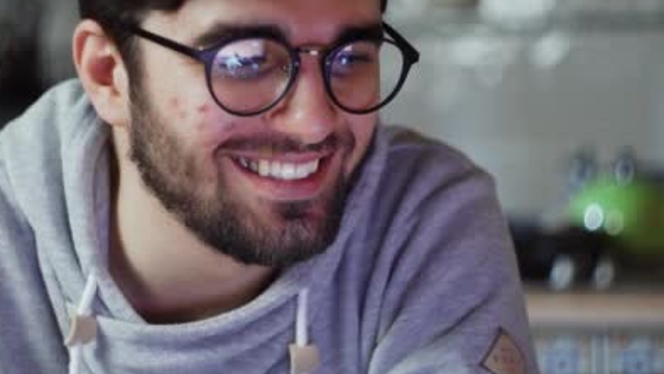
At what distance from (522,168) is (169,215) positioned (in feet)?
6.01

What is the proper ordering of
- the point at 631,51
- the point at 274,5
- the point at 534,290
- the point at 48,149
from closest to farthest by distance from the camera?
the point at 274,5 → the point at 48,149 → the point at 534,290 → the point at 631,51

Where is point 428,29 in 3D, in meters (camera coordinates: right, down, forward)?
(0.23, -0.38, 2.88)

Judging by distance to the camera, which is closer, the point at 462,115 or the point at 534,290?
the point at 534,290

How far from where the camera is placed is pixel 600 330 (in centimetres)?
223

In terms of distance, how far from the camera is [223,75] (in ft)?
3.35

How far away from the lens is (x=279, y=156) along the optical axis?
1034 mm

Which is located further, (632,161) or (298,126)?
(632,161)

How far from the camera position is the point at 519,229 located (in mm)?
2582

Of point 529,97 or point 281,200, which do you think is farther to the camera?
point 529,97

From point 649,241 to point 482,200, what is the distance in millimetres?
1321

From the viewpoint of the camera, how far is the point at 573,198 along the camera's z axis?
2.64 metres

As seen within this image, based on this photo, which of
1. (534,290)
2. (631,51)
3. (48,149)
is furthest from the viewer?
(631,51)

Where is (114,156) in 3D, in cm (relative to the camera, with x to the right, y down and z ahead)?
(-23, -3, 125)

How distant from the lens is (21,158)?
1.19 m

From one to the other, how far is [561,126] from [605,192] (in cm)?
36

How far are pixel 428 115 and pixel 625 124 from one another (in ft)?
1.51

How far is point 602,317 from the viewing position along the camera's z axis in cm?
221

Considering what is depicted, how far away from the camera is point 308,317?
115cm

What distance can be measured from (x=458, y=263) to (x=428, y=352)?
0.34 feet

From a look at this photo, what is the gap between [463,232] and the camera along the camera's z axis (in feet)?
3.94

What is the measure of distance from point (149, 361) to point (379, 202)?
30 cm

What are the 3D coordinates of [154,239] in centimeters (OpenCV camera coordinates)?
(-17, 5, 116)
